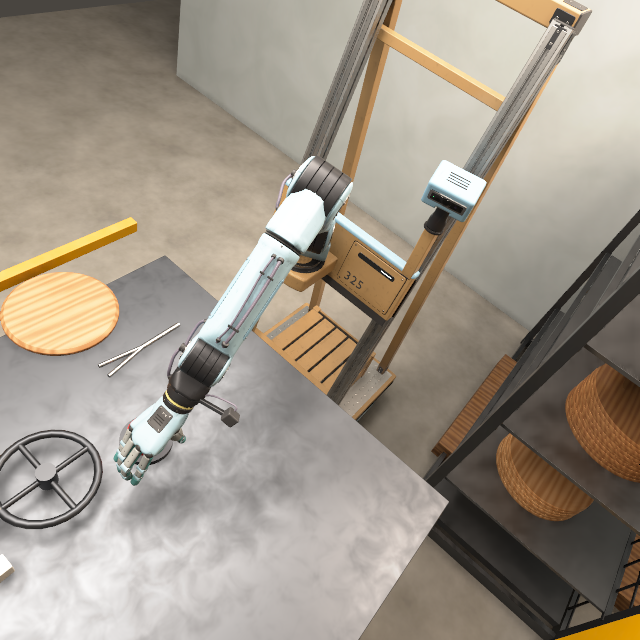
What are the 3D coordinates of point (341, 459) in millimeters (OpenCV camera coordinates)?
(50, 326, 1217)

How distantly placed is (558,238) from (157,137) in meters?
2.470

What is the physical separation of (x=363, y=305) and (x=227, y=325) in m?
0.681

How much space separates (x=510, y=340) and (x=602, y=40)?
1512 millimetres

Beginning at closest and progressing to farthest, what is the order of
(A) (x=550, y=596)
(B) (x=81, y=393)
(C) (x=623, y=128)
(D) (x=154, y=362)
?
(B) (x=81, y=393) < (D) (x=154, y=362) < (A) (x=550, y=596) < (C) (x=623, y=128)

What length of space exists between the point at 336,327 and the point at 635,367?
3.910 ft

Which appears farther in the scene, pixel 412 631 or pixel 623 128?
pixel 623 128

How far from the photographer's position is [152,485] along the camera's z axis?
1066 millimetres

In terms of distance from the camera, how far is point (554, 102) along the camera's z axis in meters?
2.400

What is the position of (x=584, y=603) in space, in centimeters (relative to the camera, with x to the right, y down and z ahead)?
(97.0, 104.0, 191.0)

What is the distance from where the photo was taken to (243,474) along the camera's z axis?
1.132 m

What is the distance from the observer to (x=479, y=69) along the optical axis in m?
2.533

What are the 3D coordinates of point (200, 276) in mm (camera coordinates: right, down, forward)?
(-610, -222, 2660)

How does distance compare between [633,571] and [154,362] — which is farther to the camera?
[633,571]

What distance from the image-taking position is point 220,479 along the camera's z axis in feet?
3.647

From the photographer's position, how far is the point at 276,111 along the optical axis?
3448 millimetres

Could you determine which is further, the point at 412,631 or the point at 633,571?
the point at 633,571

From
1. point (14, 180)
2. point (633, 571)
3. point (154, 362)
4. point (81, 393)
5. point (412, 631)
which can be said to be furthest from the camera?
point (14, 180)

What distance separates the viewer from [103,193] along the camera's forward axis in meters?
2.862

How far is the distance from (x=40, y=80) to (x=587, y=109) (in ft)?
10.666

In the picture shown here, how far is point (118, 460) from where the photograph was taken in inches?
37.84

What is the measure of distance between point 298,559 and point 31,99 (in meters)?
3.352

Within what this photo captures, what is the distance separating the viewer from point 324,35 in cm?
296.2
